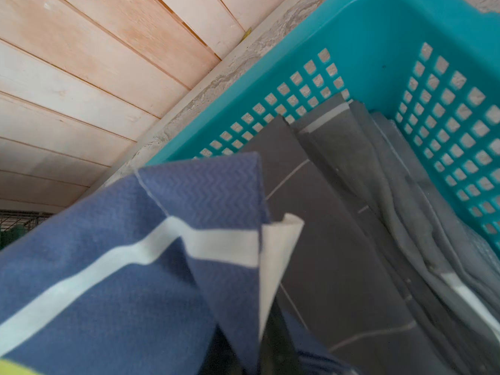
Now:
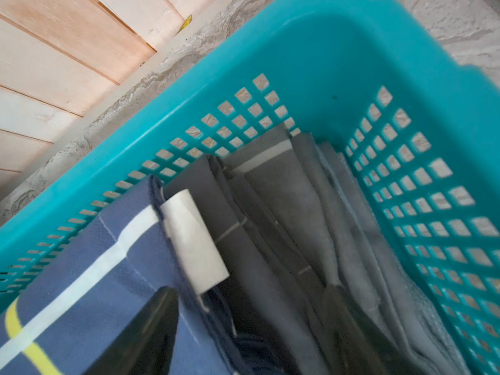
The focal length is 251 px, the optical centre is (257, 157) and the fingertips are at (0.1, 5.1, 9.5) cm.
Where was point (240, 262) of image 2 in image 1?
[305, 195]
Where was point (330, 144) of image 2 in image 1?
[381, 113]
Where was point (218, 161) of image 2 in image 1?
[287, 124]
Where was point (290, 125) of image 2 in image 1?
[346, 97]
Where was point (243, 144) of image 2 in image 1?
[307, 112]
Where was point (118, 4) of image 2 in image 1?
[196, 23]
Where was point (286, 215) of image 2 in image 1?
[345, 166]
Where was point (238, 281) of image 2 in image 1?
[305, 210]
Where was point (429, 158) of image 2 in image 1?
[466, 92]
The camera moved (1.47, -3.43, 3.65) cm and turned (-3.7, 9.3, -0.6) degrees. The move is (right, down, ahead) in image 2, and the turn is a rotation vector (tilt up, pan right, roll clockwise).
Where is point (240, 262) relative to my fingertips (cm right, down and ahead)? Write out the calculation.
Match in image 1: (305, 195)
Lens distortion: small
Without the rotation = (305, 195) rotated by (3.7, -9.3, 0.6) degrees = (263, 178)
Parallax in y = 178 − 262 = -84 px
Pixels from centre = 178 − 157 = 21 px
Depth = (focal length × move down − pixels from centre × move ahead) ÷ parallax = (251 × (-3.43) − 21 × 3.65) ÷ (-84) = (-860.93 − 76.65) ÷ (-84) = -937.58 ÷ (-84) = 11.2 cm
Right of the camera ≈ -0.8 cm
Down from the camera ≈ 4.4 cm
Offset = (right, down, depth) − fingertips = (-0.8, 4.4, 11.2) − (0.1, 5.1, 9.5) = (-0.9, -0.7, 1.7) cm
Would the fingertips close on that exact spot? no
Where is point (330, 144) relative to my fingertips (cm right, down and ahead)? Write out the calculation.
Match in image 1: (381, 113)
Lens distortion: small, but non-square pixels can throw off triangulation
Depth ≈ 15.7 cm
Right of the camera = (x − centre x) × depth ÷ focal length = (330 − 257) × 15.7 ÷ 251 = 4.6 cm
Down from the camera = (y − centre y) × depth ÷ focal length = (144 − 157) × 15.7 ÷ 251 = -0.8 cm
Offset = (right, down, depth) − fingertips = (4.6, -0.8, 15.7) − (0.1, 5.1, 9.5) = (4.5, -5.9, 6.2) cm
Would the fingertips close on that exact spot? no
